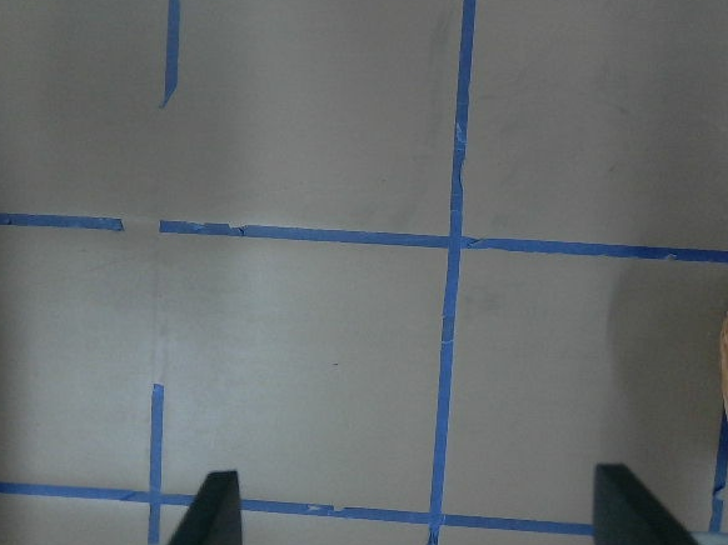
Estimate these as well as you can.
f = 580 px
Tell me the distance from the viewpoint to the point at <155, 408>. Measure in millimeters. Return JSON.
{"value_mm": 508}

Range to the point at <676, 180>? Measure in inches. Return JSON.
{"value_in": 18.5}

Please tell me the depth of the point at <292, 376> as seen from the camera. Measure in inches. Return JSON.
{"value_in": 19.6}

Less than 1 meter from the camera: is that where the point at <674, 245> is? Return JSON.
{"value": true}

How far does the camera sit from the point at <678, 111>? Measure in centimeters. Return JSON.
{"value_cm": 46.7}

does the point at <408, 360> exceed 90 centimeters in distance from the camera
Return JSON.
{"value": false}

